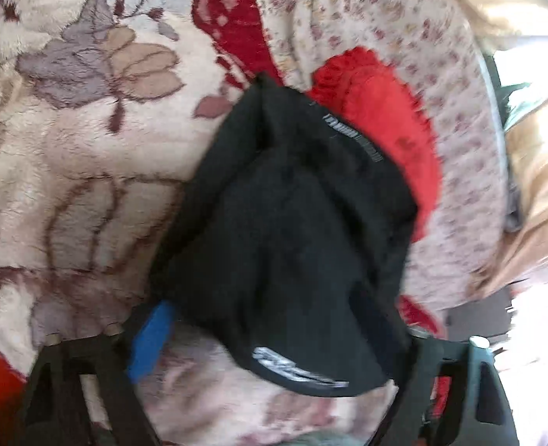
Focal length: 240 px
Is the black pants at (x=296, y=216) further away from the camera than pixel (x=408, y=173)? True or false?
false

Guess how far the waistband logo at (x=292, y=368) is from the lens.
About 15.4 centimeters from the camera.

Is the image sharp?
No, much of the image is blurry, especially toward the right side.

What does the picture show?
A black garment with white lettering lies on a floral-patterned fabric near a red ruffled item, with dark gripper jaws at the bottom edge.

Tell me how far into the scene pixel (x=164, y=77) sits, measured from the camera.
Close to 13.8 centimeters.

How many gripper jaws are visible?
Two gripper jaws are visible.

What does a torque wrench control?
How tightly a fastener is turned

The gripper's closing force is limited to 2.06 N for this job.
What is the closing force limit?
The closing force limit is 2.06 N.

